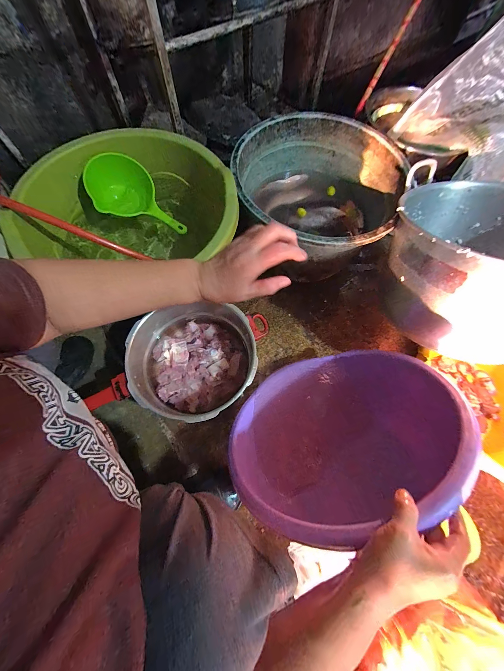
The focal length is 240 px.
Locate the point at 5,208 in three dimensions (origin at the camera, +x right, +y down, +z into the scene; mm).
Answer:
(-524, -271, 511)

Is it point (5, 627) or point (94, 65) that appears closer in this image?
point (5, 627)

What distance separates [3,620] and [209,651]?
12.0 cm

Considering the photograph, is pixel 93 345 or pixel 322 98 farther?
pixel 322 98

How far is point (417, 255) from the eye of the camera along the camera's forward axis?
0.471 m

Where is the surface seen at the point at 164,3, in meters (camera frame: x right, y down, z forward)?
(-0.227, -0.868, 0.627)

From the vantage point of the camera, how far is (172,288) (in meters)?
0.312

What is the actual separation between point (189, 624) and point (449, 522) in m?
0.288

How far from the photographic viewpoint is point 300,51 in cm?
99.7

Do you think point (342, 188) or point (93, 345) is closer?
point (93, 345)

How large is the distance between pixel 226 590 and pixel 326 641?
14.9cm

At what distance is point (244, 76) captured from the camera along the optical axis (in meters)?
1.060

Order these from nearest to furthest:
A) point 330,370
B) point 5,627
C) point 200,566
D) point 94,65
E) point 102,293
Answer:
point 5,627
point 200,566
point 102,293
point 330,370
point 94,65

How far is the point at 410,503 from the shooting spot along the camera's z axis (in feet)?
0.917

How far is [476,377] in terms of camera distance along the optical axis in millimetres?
720

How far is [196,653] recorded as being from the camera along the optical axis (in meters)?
0.152

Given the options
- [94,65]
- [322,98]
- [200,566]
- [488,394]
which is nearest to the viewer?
[200,566]

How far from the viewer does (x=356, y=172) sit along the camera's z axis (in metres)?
0.792

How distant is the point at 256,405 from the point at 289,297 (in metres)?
0.386

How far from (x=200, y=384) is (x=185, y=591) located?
0.490 meters

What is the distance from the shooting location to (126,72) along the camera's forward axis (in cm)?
81.1

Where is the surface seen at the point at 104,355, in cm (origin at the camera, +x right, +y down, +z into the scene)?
(-42.7, 5.8, 69.5)

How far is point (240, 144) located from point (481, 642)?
1.189m
